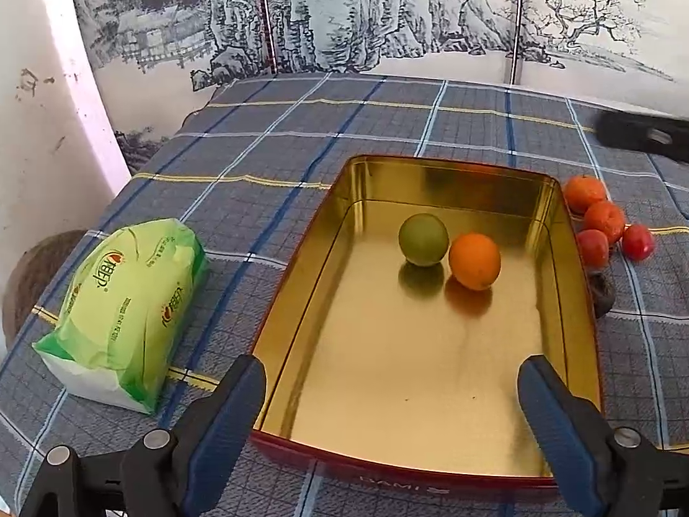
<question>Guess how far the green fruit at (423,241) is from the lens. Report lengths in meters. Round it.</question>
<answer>approximately 0.26 meters</answer>
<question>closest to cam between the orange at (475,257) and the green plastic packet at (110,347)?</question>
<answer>the green plastic packet</answer>
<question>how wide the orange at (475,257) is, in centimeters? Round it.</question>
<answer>approximately 4 centimeters</answer>
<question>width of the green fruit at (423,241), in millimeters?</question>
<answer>approximately 35 millimeters</answer>
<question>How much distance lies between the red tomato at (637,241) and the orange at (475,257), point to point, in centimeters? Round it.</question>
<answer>approximately 15 centimeters</answer>
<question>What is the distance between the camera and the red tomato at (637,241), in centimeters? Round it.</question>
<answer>approximately 27 centimeters</answer>
